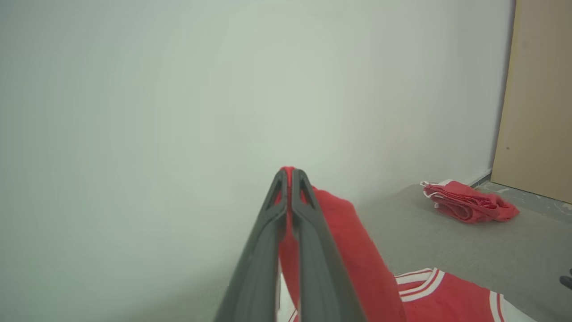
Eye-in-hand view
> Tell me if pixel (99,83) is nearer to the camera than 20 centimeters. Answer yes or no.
No.
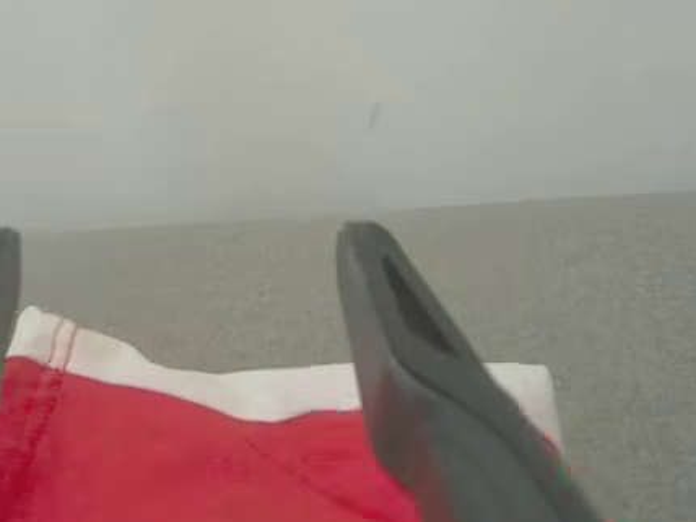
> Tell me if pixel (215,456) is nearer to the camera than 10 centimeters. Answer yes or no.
No.
